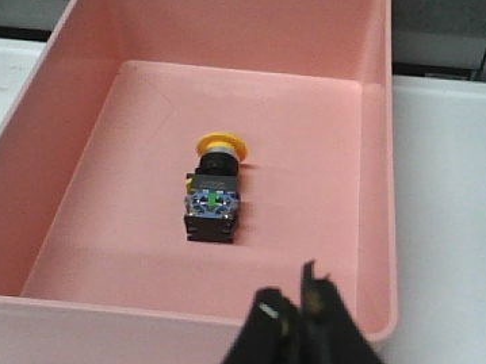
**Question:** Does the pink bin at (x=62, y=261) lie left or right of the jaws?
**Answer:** left

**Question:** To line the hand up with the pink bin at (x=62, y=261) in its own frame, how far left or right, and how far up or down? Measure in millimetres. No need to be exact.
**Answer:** left 155 millimeters, down 154 millimeters

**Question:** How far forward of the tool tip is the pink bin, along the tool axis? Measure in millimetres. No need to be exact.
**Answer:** approx. 297 millimeters

